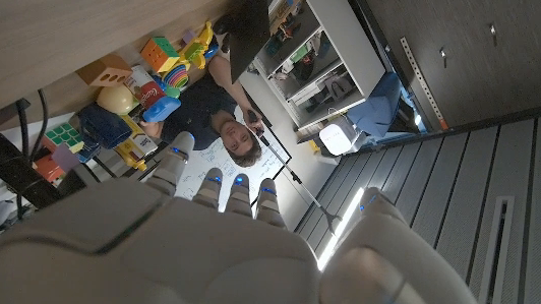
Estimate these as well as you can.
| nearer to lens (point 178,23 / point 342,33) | point 178,23 |
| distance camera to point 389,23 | 1.46 meters |
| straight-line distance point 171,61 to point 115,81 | 0.13 meters |
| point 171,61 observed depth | 0.60 meters |
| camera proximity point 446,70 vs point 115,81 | point 115,81 |
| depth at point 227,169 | 1.83 meters |
